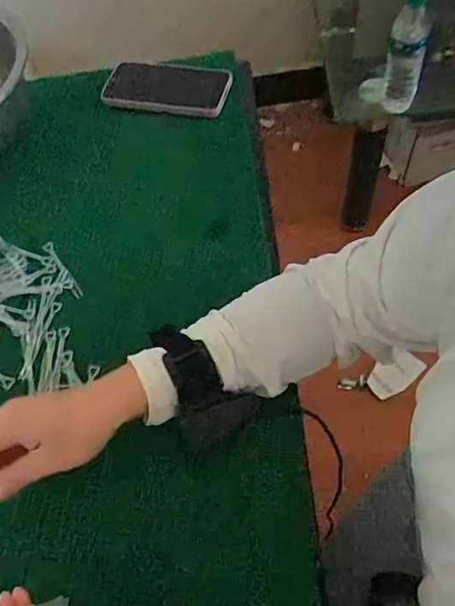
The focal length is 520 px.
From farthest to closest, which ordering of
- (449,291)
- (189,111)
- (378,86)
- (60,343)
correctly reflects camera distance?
(378,86), (189,111), (60,343), (449,291)

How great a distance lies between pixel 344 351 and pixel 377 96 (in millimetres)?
778

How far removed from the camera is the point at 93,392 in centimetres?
39.7

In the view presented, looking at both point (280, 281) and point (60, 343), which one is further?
point (60, 343)

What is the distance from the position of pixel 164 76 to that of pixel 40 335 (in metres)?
0.367

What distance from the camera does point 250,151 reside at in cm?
67.7

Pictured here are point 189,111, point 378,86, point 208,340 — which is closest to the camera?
point 208,340

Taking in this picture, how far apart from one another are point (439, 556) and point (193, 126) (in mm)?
536

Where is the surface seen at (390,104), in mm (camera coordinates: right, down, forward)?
(327, -397, 1061)

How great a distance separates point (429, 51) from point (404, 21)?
5.43 inches

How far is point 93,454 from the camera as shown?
38.4 centimetres

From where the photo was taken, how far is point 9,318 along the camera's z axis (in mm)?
515

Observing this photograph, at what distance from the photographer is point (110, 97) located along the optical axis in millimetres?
646

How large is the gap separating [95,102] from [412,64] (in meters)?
0.625

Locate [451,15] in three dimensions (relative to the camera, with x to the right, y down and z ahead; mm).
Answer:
(403, -519, 964)

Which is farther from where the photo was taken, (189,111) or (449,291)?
(189,111)

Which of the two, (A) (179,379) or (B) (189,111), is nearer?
(A) (179,379)

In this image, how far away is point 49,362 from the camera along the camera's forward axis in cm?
48.0

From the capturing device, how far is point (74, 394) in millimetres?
394

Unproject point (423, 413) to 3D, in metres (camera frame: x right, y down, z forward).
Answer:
(0.132, 0.075, 0.349)

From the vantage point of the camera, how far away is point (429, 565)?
371 mm

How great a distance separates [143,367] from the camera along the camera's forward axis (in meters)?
0.397

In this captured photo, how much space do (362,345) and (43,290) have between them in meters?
0.318
